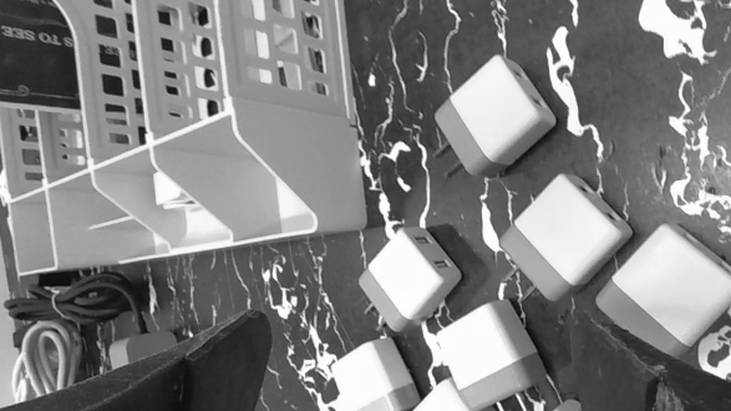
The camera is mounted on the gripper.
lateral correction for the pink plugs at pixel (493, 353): right
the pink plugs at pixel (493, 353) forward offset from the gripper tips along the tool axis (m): 0.052
